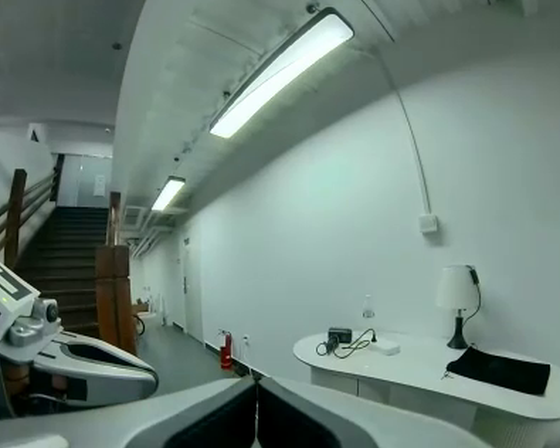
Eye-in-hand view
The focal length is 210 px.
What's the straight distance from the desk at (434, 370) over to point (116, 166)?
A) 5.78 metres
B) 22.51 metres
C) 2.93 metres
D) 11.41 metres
C) 2.93 metres
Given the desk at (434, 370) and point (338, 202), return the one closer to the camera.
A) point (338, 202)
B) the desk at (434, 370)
B) the desk at (434, 370)
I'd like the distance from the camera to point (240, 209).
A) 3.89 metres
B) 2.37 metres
B) 2.37 metres
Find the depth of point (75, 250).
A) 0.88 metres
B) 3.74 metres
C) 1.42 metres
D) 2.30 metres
D) 2.30 metres
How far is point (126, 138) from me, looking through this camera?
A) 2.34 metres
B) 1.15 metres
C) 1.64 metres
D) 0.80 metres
C) 1.64 metres
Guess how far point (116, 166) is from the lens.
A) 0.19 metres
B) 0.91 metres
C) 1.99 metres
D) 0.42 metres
C) 1.99 metres
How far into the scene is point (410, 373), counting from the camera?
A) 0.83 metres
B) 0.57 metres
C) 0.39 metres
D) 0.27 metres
B) 0.57 metres
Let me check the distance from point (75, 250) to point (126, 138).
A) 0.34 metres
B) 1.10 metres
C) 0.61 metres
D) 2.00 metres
D) 2.00 metres
